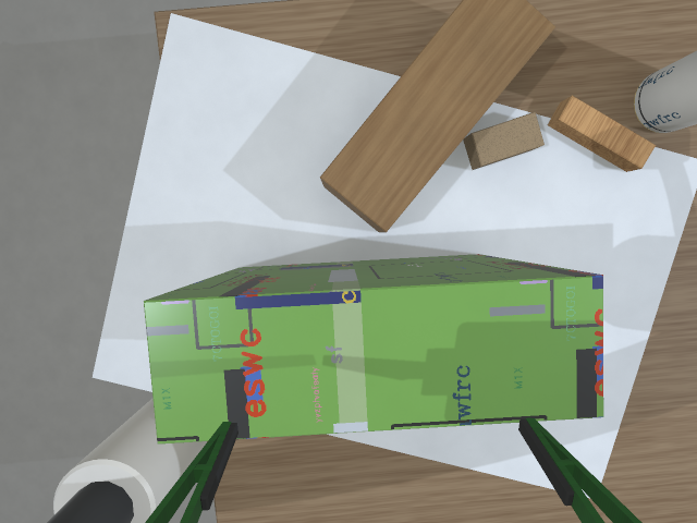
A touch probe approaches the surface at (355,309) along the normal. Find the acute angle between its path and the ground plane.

approx. 90 deg

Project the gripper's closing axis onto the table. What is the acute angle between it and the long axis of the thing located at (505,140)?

approx. 18 deg

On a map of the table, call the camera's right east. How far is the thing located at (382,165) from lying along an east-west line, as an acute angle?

approx. 51 deg

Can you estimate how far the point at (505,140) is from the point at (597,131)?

approx. 7.8 cm

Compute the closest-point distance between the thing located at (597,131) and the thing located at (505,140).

approx. 1.9 cm

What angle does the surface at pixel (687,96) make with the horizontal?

approx. 90 deg

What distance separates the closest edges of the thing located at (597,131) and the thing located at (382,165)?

approx. 5.0 cm

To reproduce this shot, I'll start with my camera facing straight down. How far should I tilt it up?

approx. 5 deg

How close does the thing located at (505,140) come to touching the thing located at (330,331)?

approx. 7.4 cm

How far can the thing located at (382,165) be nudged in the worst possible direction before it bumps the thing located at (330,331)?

approx. 2.4 cm

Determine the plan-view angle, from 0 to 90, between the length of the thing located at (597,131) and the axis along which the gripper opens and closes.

approx. 30 deg

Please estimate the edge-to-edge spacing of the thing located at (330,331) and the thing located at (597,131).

approx. 12.6 cm

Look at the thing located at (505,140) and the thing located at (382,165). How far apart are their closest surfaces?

approx. 0.5 cm

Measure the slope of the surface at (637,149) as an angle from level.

approx. 0 deg

